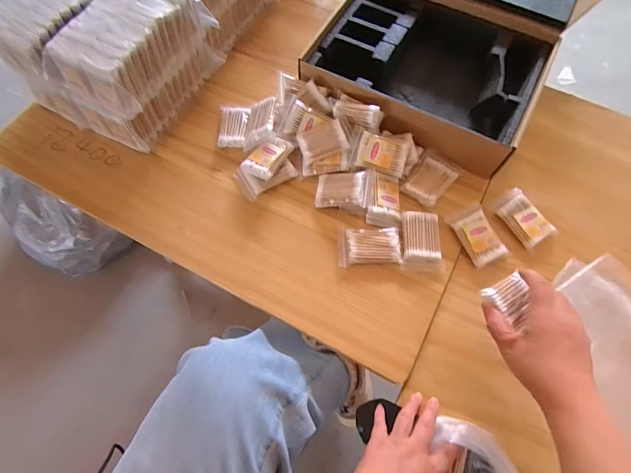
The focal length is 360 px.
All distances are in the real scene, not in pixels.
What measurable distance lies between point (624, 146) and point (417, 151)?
0.368 m

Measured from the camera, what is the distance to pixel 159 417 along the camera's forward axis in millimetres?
382

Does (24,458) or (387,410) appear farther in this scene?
(24,458)

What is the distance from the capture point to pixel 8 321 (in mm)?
1189

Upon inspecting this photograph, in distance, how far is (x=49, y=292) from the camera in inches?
48.20

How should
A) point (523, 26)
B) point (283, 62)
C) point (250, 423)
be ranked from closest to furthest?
point (250, 423)
point (523, 26)
point (283, 62)

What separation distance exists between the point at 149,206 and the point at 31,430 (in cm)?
125.6

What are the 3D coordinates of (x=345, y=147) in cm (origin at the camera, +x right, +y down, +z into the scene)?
(4.8, -14.0, 57.0)

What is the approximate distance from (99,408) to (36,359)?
31.0 cm

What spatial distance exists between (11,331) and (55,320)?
0.120 metres

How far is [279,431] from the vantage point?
1.317 feet

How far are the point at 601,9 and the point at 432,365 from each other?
199.3 cm

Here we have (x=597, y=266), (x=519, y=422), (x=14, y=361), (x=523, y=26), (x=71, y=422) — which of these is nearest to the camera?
(x=519, y=422)

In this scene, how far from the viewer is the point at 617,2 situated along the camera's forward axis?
1667 mm

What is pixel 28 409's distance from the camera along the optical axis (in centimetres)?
125.6

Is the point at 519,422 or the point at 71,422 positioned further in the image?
the point at 71,422

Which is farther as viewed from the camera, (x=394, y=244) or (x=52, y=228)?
(x=52, y=228)

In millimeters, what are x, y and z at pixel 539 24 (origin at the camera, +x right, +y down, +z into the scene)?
(381, -361, 616)

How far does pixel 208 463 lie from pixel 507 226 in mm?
514

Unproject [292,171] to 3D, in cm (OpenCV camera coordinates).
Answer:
(-3.7, -10.4, 58.1)

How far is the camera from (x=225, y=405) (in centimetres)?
37.3

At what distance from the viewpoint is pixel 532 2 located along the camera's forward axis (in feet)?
2.022

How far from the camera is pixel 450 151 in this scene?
1.864 feet
